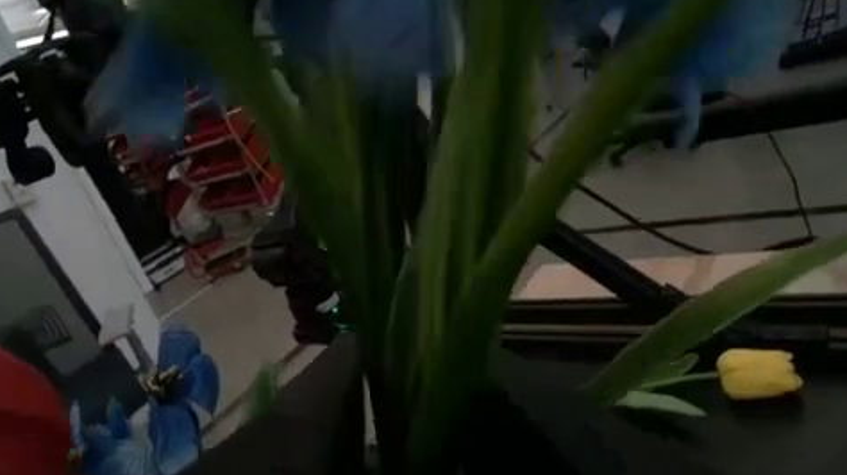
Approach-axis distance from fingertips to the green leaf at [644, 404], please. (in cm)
Estimated 26.1 centimetres.
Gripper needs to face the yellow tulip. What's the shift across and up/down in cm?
Adjust 26.0 centimetres right and 15.5 centimetres down.
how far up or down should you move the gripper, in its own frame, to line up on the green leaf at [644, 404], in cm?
Move 19.2 centimetres down.
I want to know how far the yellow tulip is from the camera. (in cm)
It's roughly 39.2 centimetres from the lens.
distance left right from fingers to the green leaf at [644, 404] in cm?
Should be 19.6 centimetres right.
